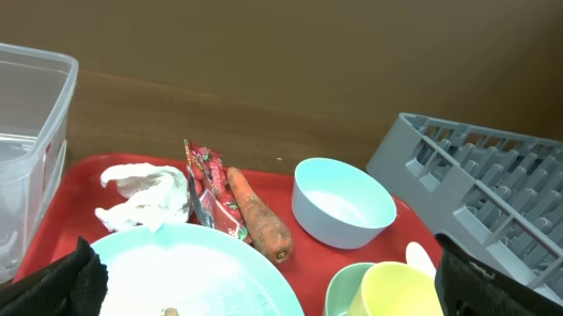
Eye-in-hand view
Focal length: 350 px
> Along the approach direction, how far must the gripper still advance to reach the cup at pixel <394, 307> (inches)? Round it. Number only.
4
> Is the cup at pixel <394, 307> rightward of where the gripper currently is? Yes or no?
Yes
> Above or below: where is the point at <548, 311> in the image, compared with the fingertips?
Below
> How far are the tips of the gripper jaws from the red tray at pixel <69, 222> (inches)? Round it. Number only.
11
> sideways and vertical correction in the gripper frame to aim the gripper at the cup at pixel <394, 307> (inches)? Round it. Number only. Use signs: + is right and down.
[3, 6]
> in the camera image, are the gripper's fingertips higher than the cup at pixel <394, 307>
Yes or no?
Yes
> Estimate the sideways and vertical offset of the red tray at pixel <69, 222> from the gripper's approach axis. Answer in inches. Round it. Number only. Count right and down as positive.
[-7, 5]
